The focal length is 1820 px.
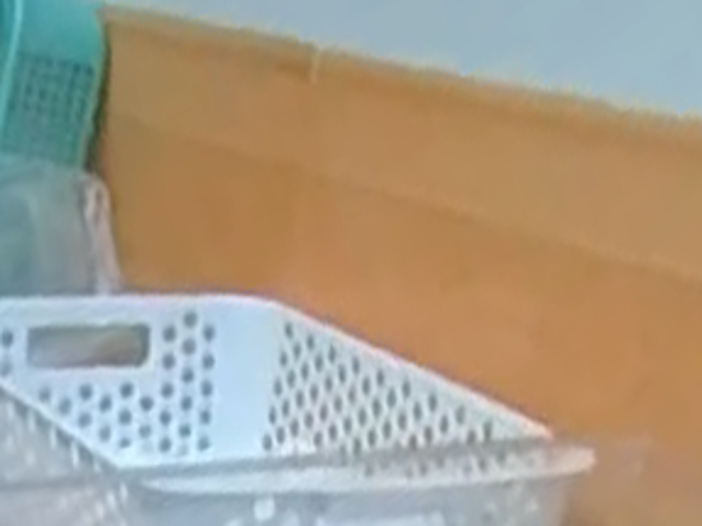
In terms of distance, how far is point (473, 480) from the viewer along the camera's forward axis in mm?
711

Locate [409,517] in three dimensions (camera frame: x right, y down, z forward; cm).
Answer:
(2.3, 9.8, 70.0)

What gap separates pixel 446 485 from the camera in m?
0.70

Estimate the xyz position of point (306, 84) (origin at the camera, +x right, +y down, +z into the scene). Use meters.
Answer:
(-0.024, -0.098, 1.001)

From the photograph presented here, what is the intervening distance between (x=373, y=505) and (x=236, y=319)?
26.7 centimetres

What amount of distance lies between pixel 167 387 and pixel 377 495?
0.925ft

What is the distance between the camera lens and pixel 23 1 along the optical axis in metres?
1.18

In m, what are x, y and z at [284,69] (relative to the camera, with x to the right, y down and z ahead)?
(-0.036, -0.104, 0.987)

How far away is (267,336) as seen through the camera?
0.94 metres

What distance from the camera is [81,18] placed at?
4.274 ft

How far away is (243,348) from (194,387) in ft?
0.11

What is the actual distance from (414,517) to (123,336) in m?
0.28

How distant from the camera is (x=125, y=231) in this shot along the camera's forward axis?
116.8cm

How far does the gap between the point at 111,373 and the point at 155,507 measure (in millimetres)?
292

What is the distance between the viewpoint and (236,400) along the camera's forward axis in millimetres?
959

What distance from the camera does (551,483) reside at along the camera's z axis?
725 millimetres

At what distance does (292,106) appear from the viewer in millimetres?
1019
